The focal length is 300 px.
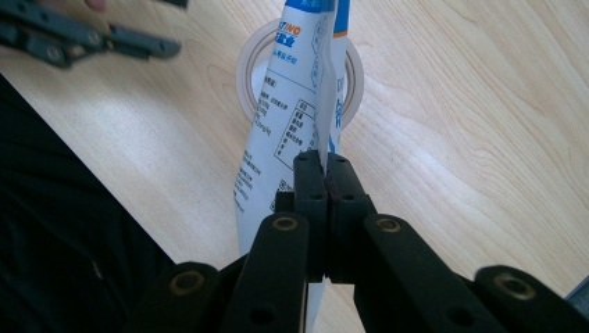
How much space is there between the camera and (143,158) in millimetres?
266

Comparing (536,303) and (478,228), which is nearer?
(536,303)

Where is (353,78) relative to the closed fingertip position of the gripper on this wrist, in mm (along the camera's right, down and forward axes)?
(28, -61, 74)

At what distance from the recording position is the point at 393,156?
286 mm

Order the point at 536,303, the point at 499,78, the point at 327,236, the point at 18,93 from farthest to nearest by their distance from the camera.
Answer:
the point at 499,78, the point at 18,93, the point at 327,236, the point at 536,303

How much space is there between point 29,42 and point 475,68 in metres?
0.343

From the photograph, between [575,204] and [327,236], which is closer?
[327,236]

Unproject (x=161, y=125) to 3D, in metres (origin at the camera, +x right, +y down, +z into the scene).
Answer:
(-0.117, -0.036, 0.266)

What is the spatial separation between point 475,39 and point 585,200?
199 mm

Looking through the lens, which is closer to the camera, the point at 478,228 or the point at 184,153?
the point at 184,153

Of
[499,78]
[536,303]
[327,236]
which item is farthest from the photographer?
[499,78]

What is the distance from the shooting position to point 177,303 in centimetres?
5.1

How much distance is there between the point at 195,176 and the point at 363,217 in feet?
0.717

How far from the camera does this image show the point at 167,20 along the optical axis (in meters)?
0.264

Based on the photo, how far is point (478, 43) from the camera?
0.949 ft

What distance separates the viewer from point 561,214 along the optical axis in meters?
0.303

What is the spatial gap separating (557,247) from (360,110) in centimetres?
24.7

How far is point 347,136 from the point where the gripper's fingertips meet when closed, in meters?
0.177

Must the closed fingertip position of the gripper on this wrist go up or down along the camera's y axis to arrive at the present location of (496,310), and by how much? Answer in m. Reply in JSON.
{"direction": "down", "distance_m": 0.019}

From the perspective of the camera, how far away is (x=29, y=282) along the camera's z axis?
0.874ft

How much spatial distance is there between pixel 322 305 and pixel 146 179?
19.9cm

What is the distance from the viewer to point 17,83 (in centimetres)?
25.5

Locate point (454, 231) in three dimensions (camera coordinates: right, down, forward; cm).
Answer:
(15.7, 6.3, 29.4)

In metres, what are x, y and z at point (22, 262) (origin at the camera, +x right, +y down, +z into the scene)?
(-0.241, 0.086, 0.267)

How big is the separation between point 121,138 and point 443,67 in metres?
0.304

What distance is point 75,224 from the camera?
10.98 inches

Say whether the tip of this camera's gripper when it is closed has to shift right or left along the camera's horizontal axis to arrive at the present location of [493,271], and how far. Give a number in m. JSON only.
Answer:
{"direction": "right", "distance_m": 0.030}
